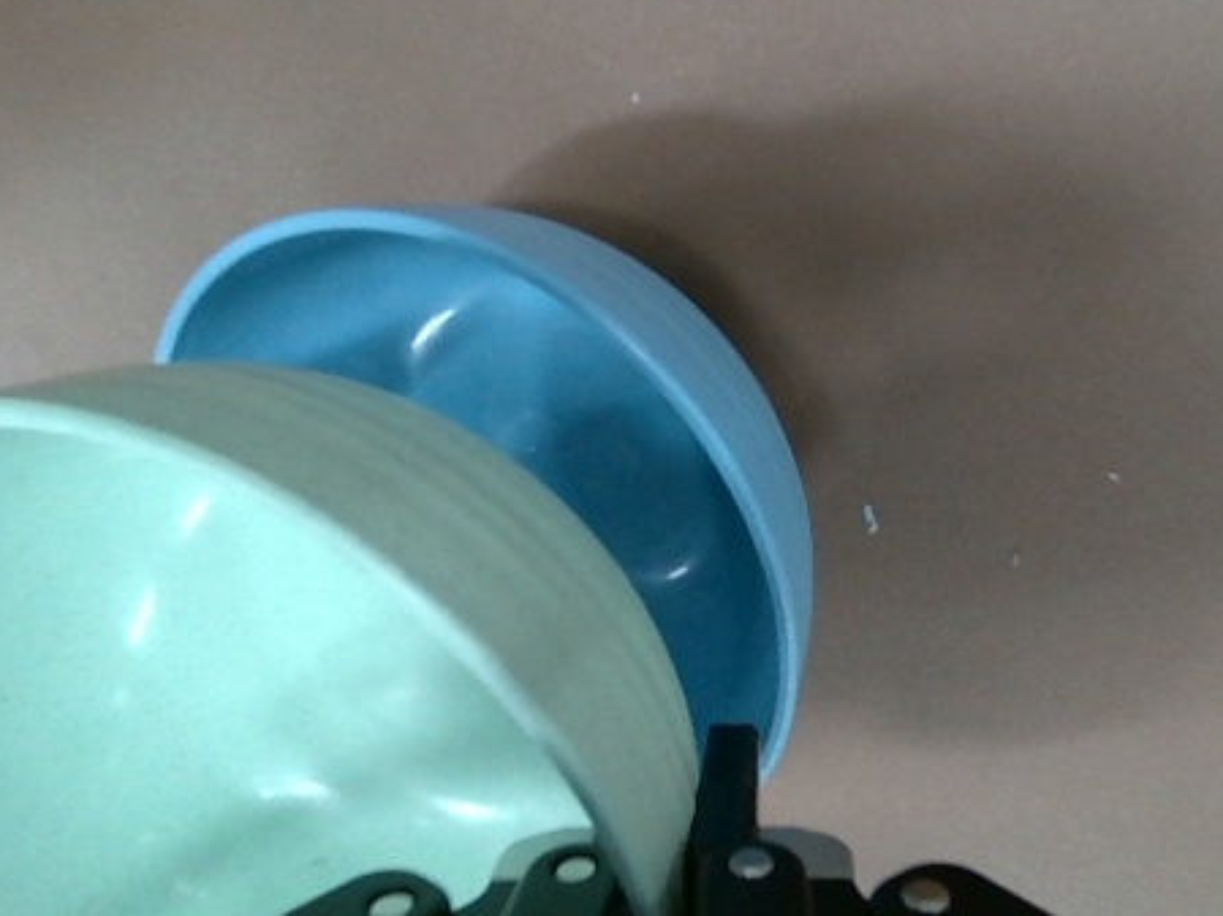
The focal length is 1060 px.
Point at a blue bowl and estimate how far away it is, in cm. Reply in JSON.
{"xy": [563, 452], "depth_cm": 21.4}
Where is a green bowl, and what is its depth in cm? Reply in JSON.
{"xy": [237, 670], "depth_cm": 17.5}
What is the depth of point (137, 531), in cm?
16.0
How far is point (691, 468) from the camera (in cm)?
20.9
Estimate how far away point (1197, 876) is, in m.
0.218
